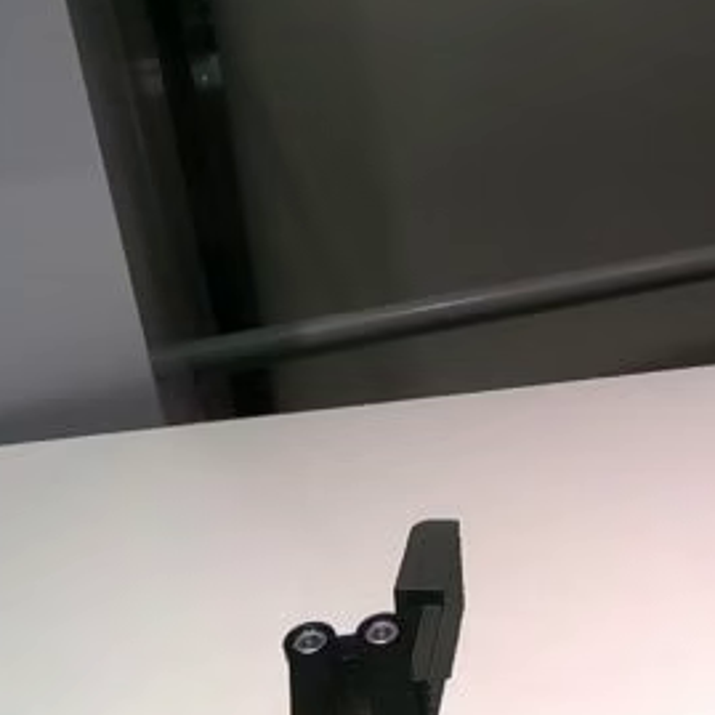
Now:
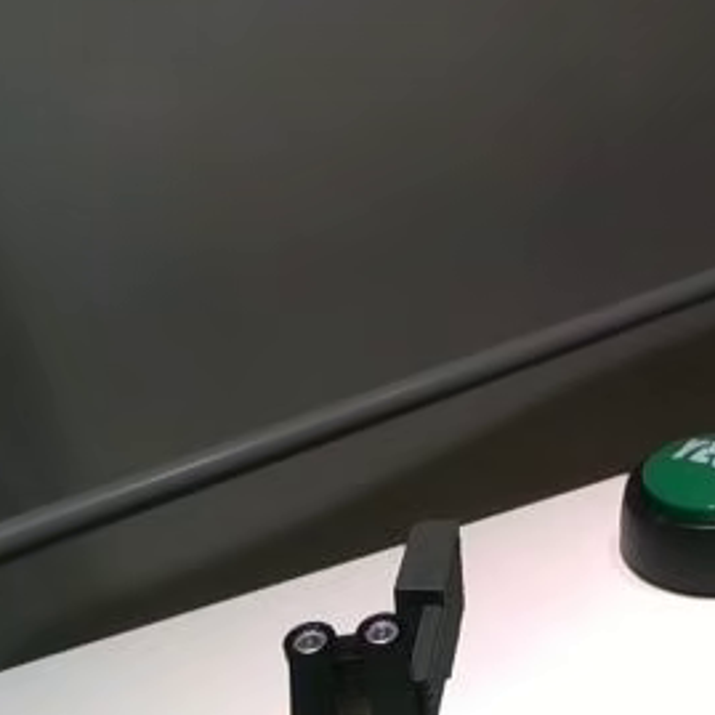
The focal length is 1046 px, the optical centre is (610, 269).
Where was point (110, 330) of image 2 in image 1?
[454, 157]
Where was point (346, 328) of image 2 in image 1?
[663, 194]
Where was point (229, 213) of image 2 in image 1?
[575, 64]
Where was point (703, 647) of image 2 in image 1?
out of view
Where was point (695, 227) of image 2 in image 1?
out of view
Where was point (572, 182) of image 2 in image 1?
out of view
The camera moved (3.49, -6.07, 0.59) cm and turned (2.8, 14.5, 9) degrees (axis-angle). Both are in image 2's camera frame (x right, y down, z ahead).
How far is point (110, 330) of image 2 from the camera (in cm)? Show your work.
In image 1: (454, 157)
Lens distortion: small
Corrected for the turn = (454, 157) rotated by (-2.8, -14.5, -9) degrees = (155, 251)
Shift in y = 251 - 330 = -79 px
Pixels from centre = 251 - 269 = -18 px
Depth = (focal length * move down - pixels from centre * move ahead) / shift = (1046 * (-6.07) - (-18) * 0.59) / (-79) = (-6349.22 - (-10.62)) / (-79) = -6338.6 / (-79) = 80.2 cm
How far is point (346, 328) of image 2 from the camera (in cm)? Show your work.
In image 1: (663, 194)
Lens distortion: small
Corrected for the turn = (663, 194) rotated by (-2.8, -14.5, -9) degrees = (388, 258)
Shift in y = 258 - 328 = -70 px
Pixels from centre = 258 - 269 = -11 px
Depth = (focal length * move down - pixels from centre * move ahead) / shift = (1046 * (-6.07) - (-11) * 0.59) / (-70) = (-6349.22 - (-6.49)) / (-70) = -6342.73 / (-70) = 90.6 cm
